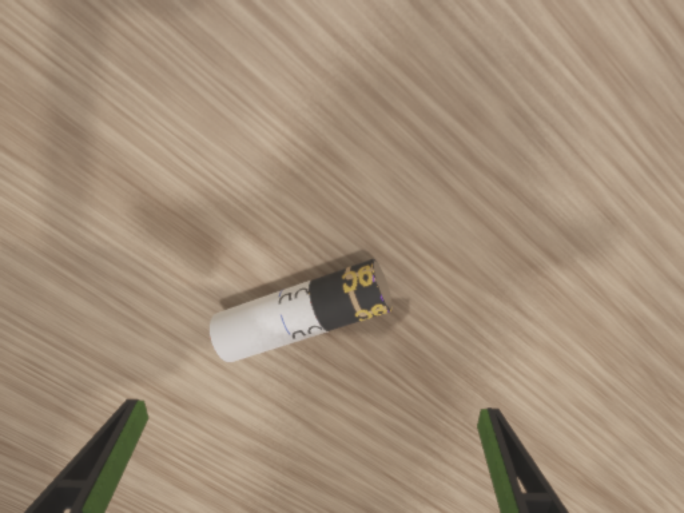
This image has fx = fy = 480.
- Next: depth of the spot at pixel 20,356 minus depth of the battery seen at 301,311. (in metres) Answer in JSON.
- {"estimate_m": 0.046}
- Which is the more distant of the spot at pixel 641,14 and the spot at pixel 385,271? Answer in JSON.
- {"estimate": "spot at pixel 385,271"}
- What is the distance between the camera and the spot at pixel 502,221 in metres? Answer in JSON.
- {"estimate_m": 0.177}
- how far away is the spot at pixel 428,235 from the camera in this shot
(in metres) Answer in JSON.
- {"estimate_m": 0.181}
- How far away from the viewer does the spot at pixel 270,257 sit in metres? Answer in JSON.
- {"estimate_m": 0.190}
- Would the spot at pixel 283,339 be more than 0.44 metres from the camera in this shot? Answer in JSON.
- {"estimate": false}
